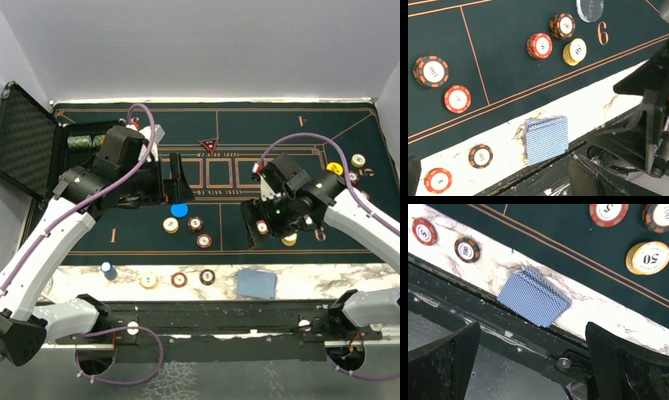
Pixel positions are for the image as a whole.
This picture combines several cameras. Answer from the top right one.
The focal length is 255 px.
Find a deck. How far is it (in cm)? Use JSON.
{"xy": [546, 139], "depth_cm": 45.7}
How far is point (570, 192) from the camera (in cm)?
53.9
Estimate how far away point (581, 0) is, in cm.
46.4
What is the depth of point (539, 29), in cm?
43.3
